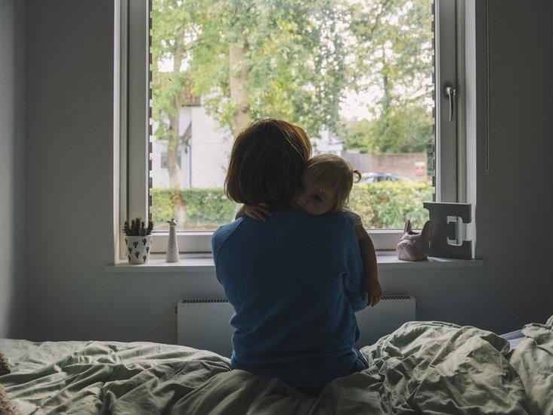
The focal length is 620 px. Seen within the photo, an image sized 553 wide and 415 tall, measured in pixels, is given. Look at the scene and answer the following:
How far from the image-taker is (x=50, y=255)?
2432mm

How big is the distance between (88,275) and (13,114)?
66 cm

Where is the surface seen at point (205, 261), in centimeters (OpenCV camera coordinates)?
(-29, 22, 252)

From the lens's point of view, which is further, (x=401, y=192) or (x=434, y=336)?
(x=401, y=192)

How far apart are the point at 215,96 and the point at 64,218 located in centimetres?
78

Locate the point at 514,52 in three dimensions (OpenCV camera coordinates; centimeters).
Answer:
(98, -64, 254)

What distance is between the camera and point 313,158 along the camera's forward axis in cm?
151

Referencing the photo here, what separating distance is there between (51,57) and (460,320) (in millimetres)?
1939

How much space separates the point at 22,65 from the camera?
2382mm

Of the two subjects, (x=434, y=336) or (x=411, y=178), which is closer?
(x=434, y=336)

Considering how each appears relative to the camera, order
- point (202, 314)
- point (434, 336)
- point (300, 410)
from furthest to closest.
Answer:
point (202, 314) → point (434, 336) → point (300, 410)

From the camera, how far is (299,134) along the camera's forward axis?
1546 mm

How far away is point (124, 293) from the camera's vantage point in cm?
245

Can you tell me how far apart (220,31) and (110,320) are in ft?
4.11

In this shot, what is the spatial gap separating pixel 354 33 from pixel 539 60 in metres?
0.78

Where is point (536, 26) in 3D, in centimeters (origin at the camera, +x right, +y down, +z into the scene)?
(108, -75, 255)

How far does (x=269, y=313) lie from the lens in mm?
1481

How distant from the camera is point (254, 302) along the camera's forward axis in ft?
4.86

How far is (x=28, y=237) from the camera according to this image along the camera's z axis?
2433 mm

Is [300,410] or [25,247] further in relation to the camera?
[25,247]

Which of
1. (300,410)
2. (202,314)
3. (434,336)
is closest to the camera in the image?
(300,410)

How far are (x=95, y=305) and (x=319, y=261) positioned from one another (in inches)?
52.0

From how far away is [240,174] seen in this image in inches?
59.1
